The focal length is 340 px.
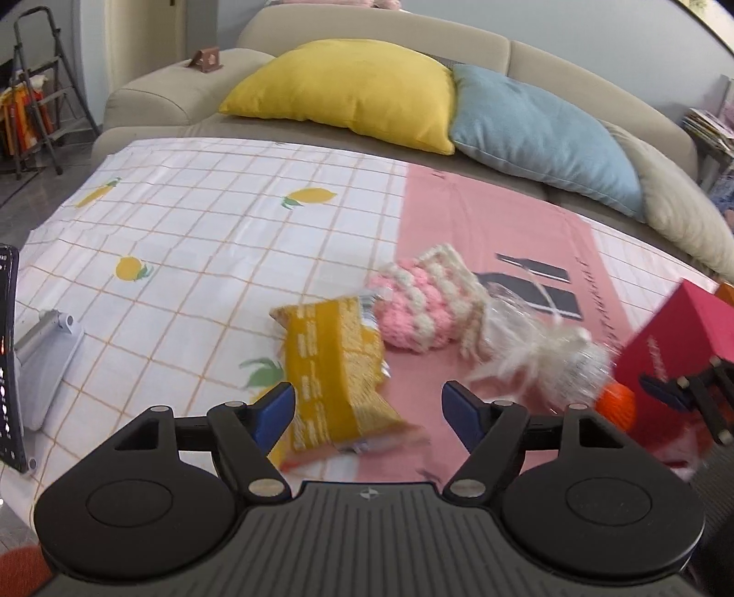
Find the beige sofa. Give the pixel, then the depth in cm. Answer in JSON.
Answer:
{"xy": [184, 87], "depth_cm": 59.0}

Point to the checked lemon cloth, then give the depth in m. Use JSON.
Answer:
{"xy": [207, 221], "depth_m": 0.335}

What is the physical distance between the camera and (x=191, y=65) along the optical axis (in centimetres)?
65.4

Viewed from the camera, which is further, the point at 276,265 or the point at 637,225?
the point at 637,225

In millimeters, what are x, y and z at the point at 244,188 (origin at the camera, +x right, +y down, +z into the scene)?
(-153, -147, 386)

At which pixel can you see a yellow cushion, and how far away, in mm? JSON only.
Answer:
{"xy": [353, 87], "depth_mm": 482}

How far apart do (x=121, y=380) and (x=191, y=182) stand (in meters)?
0.291

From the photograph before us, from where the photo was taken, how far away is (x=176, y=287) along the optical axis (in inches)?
10.61

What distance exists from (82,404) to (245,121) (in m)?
0.561

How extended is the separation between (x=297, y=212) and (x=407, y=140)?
10.18 inches

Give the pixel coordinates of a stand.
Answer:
(28, 358)

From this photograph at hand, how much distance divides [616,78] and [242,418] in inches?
64.81

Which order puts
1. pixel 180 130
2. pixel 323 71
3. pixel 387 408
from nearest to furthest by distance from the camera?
pixel 387 408, pixel 323 71, pixel 180 130

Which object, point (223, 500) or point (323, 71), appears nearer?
point (223, 500)

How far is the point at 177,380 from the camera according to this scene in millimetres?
214

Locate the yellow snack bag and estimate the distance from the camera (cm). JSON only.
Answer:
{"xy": [335, 372], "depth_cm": 18.9}

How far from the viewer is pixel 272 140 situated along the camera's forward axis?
1.686 feet

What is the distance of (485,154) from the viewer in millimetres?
496

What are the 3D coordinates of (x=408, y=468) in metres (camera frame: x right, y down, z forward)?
(0.025, 0.101, 0.198)

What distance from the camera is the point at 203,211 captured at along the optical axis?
34.6 centimetres

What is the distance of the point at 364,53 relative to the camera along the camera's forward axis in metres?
0.557

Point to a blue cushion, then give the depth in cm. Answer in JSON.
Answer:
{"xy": [542, 133], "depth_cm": 47.5}

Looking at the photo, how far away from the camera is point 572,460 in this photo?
6.1cm
